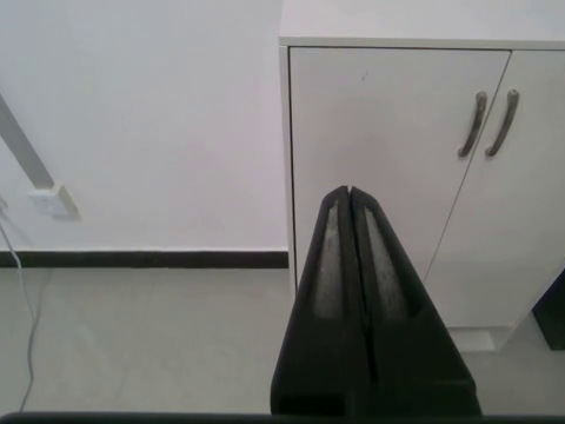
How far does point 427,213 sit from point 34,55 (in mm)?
755

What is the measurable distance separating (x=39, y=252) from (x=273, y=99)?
2.771ft

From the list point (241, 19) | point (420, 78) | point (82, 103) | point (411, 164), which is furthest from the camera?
point (82, 103)

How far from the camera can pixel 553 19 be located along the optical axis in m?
0.428

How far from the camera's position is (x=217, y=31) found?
2.269ft

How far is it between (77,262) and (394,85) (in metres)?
1.076

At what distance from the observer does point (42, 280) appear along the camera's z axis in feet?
3.850

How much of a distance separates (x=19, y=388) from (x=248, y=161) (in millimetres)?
781

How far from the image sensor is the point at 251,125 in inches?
32.34

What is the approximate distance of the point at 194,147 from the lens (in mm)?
870

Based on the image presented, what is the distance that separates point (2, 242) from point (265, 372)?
822 mm

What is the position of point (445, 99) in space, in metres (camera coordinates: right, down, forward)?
(0.195, -0.135, 0.444)

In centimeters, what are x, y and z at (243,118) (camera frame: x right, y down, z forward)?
(-8.0, -19.4, 80.9)

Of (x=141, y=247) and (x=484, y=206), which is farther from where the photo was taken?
(x=141, y=247)

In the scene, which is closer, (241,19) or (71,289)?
(241,19)

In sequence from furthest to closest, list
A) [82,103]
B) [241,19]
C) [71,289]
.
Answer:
[71,289], [82,103], [241,19]

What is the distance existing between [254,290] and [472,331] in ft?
1.993

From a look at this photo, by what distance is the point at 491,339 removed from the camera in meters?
0.954

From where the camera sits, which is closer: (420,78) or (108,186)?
(420,78)

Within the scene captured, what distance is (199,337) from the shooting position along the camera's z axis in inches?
40.57

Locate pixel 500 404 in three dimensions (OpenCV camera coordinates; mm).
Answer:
(532, 470, 880)

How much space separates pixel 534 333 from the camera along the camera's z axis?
985 mm

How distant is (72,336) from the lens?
41.47 inches
